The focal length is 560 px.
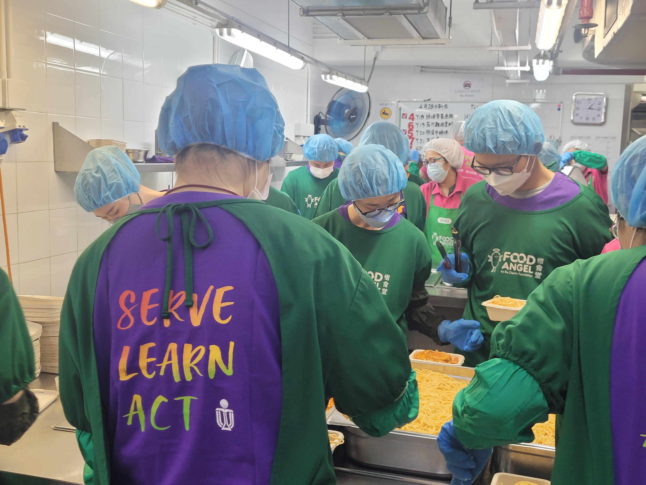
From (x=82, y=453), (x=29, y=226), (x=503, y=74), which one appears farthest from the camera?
(x=503, y=74)

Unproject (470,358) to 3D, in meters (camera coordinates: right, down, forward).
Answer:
(0.74, 0.58, 2.79)

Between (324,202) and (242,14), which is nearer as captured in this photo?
(324,202)

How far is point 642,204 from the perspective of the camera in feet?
3.99

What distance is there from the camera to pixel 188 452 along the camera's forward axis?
1121mm

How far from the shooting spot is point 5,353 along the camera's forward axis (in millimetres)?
1333

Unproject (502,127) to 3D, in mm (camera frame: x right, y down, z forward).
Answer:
(773, -495, 2412)

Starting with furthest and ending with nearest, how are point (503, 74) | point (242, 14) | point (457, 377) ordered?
point (503, 74) > point (242, 14) > point (457, 377)

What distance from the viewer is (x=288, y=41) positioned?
22.7ft

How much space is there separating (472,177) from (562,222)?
2.85 m

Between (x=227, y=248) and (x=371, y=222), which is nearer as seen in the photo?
(x=227, y=248)

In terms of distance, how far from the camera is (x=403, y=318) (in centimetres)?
264

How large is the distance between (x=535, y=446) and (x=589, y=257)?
1.06 m

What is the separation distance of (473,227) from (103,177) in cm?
195

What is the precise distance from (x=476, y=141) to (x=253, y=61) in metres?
4.72

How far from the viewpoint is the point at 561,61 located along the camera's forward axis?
8305 mm

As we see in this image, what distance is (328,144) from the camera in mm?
5266

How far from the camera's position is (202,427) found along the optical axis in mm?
1125

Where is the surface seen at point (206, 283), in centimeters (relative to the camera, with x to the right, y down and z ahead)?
(-23, 8, 112)

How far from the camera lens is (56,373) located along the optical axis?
105 inches

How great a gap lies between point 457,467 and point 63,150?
319 centimetres

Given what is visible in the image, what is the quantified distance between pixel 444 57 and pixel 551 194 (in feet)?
22.3

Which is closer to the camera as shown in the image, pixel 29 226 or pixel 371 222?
pixel 371 222
